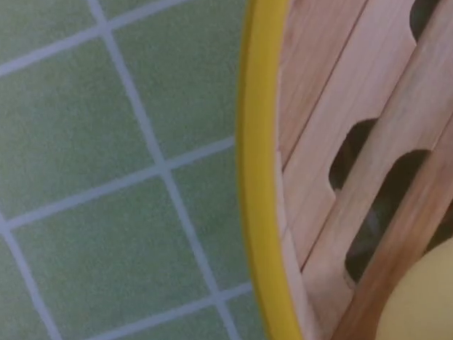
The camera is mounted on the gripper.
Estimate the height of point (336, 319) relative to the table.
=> Its height is 3.1 centimetres.
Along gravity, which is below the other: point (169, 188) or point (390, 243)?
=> Point (169, 188) is lower.
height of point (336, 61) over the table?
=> It's 3.1 centimetres up.
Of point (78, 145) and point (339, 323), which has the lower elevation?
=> It's point (78, 145).
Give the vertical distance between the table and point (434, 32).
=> Its height is 2.7 centimetres.
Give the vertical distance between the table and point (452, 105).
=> It's 2.9 centimetres up.
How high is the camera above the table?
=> The camera is at 17.3 centimetres.
